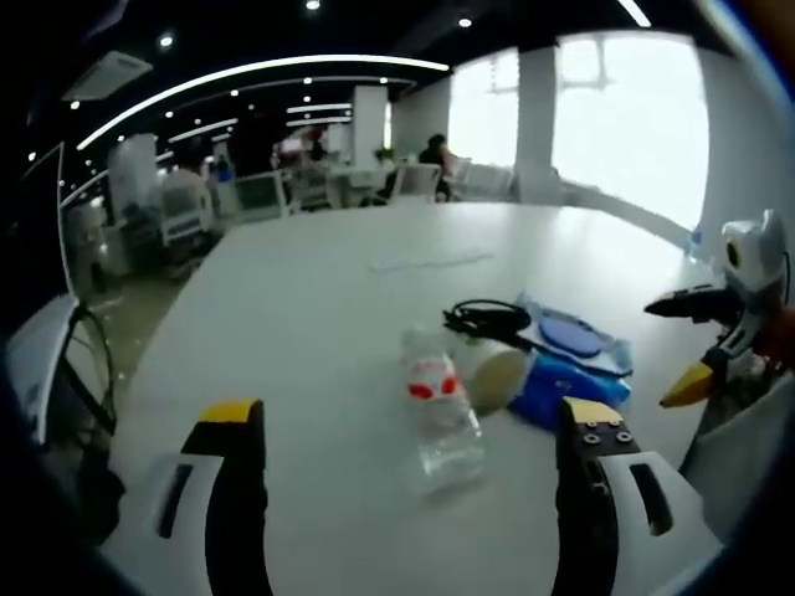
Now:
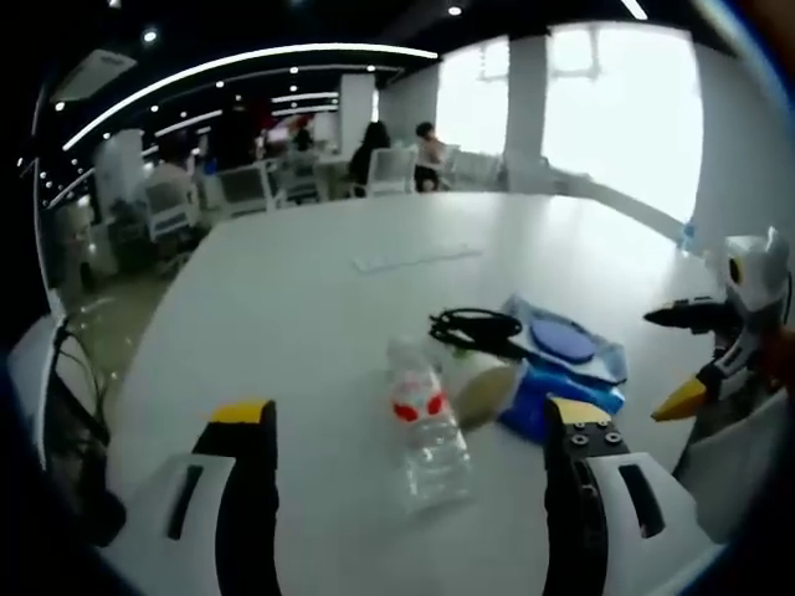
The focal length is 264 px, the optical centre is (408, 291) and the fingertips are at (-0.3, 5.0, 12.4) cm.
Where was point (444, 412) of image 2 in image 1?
[457, 395]
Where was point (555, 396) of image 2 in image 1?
[568, 396]
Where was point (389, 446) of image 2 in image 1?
[401, 429]
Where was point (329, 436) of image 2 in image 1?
[341, 420]
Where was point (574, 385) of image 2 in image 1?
[582, 374]
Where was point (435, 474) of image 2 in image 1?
[448, 455]
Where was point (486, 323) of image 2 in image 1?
[498, 314]
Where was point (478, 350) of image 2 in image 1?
[490, 338]
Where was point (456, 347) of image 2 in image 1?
[469, 335]
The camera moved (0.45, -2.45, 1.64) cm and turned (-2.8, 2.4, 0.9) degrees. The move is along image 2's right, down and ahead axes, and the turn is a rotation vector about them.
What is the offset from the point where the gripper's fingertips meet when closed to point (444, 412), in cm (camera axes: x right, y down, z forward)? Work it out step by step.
Match in image 1: (457, 395)
Lens distortion: too large to triangulate
Depth ≈ 19.6 cm
Right of the camera ≈ 2.9 cm
Down from the camera ≈ 9.8 cm
From the fingertips = (right, down, depth) − fingertips = (2.9, 9.8, 19.6) − (-0.3, 5.0, 12.4) = (3.2, 4.8, 7.2) cm
Between the fingers? no
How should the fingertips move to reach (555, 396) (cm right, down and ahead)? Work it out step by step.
Match in image 1: (568, 396)
Lens distortion: too large to triangulate
Depth ≈ 22.9 cm
Right of the camera ≈ 15.4 cm
Down from the camera ≈ 11.1 cm
From the fingertips = (right, down, depth) − fingertips = (15.4, 11.1, 22.9) − (-0.3, 5.0, 12.4) = (15.7, 6.1, 10.5) cm
Between the fingers? no
